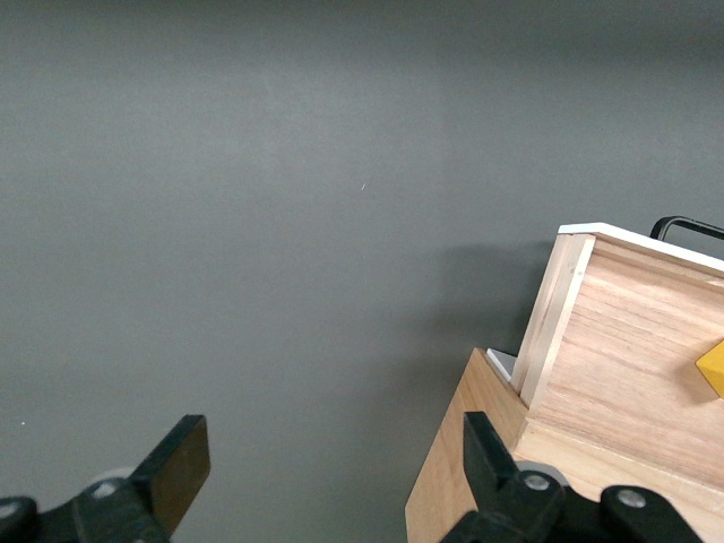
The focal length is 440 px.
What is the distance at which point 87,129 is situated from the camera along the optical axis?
55.1 centimetres

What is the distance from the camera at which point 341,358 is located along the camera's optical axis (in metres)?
0.59

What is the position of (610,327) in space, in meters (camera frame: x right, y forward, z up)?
(0.256, 0.456, -0.054)

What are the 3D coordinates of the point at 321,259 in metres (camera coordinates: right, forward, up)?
(-0.057, 0.569, 0.022)

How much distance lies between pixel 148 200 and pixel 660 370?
63.2 centimetres

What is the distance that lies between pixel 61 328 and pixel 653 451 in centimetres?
74.9

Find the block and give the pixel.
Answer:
[713, 371]

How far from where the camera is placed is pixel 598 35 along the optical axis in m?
0.51

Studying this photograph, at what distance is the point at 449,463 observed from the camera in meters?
0.51

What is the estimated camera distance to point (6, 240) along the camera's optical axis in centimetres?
57.8

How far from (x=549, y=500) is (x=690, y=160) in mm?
596

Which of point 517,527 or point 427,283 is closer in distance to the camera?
point 517,527

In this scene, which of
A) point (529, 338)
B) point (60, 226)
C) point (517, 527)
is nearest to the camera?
point (517, 527)

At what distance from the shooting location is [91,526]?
0.09 m

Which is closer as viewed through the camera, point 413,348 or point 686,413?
point 686,413

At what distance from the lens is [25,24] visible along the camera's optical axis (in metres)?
0.53

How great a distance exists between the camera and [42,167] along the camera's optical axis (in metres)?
0.56

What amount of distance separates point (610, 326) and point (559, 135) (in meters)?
0.24
